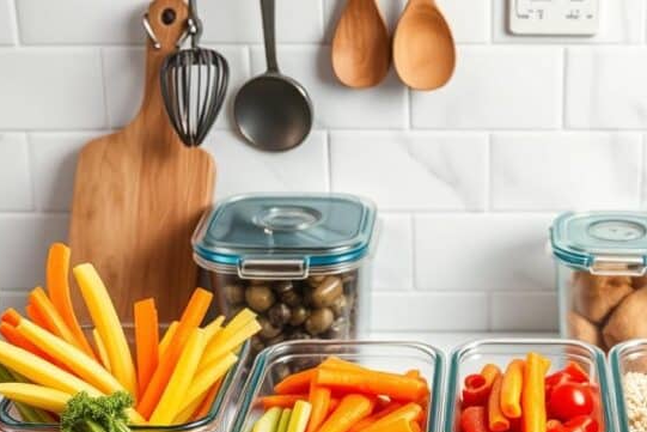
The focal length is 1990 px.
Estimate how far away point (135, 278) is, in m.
1.72
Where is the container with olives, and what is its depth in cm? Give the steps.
Pixel: (292, 262)
Opposite edges: (194, 238), (365, 283)
Size in the image = sqrt((365 - 194)^2 + (283 - 238)^2) = 177 px
Physical size ≈ 14.6 cm
Distance from the camera = focal length * physical size / size in the image = 1990 * 14.6 / 177 = 164.1 cm
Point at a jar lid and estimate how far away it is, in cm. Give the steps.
Pixel: (284, 233)
Opposite edges: (193, 243), (373, 223)
Size in the image = sqrt((373 - 193)^2 + (243 - 223)^2) = 181 px
Physical size ≈ 15.1 cm
Distance from the camera = focal length * physical size / size in the image = 1990 * 15.1 / 181 = 166.0 cm
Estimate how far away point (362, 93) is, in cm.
169.5
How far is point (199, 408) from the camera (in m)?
1.52
